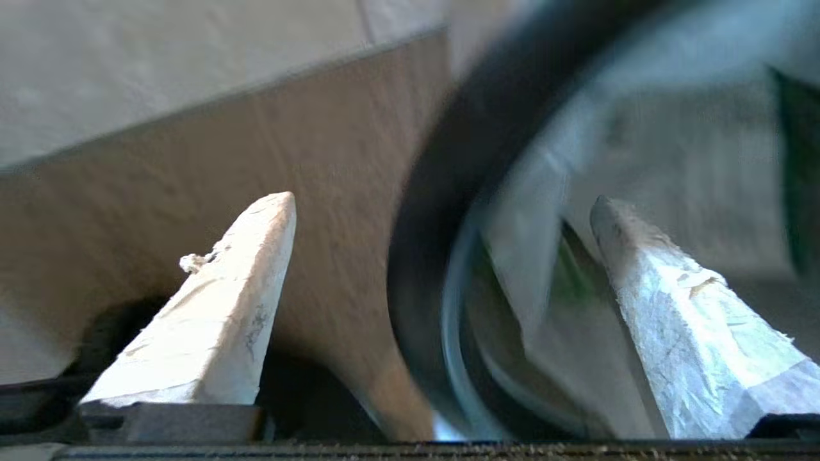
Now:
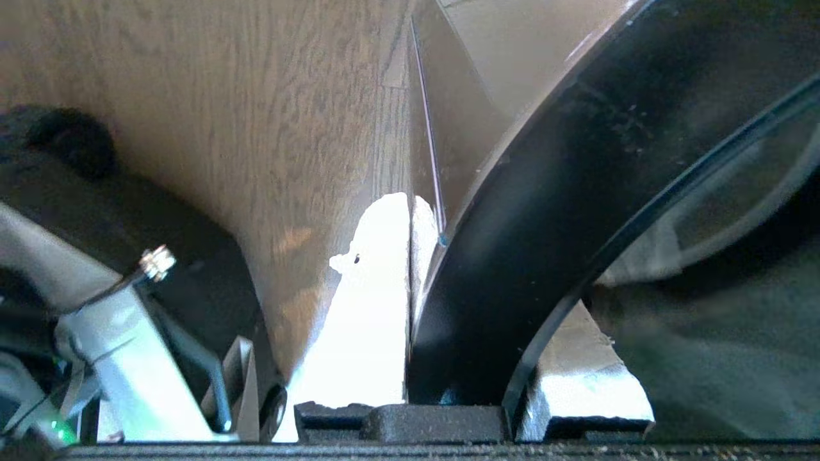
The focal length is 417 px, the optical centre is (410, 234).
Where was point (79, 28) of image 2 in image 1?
[123, 224]
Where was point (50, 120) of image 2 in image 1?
[125, 320]
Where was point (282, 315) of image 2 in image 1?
[400, 421]
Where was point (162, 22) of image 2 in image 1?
[187, 191]
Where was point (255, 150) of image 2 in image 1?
[315, 277]
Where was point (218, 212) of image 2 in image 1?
[302, 343]
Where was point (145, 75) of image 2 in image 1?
[190, 244]
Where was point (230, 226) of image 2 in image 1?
[319, 353]
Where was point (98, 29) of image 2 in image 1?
[137, 218]
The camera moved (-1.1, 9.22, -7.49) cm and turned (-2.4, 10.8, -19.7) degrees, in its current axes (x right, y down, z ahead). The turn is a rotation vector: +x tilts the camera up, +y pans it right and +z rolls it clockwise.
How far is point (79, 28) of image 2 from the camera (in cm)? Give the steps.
Match in image 1: (123, 224)
Lens distortion: small
Without the rotation = (123, 224) rotated by (2.4, -10.8, 19.7) degrees = (15, 75)
Disparity in x = 15 - 79 = -64 px
Pixels from centre = 15 - 410 = -395 px
Depth = (focal length × move right - pixels from centre × move ahead) / disparity = (417 × (-1.1) - (-395) × (-7.49)) / (-64) = (-458.7 - 2958.55) / (-64) = -3417.25 / (-64) = 53.4 cm
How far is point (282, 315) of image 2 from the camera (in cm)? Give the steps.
Match in image 1: (400, 421)
Lens distortion: small
Without the rotation = (400, 421) rotated by (2.4, -10.8, 19.7) degrees = (261, 379)
Disparity in y = 379 - 315 = 64 px
Pixels from centre = 379 - 234 = 145 px
Depth = (focal length × move down - pixels from centre × move ahead) / disparity = (417 × 9.22 - 145 × (-7.49)) / 64 = (3844.74 - (-1086.05)) / 64 = 4930.79 / 64 = 77.0 cm
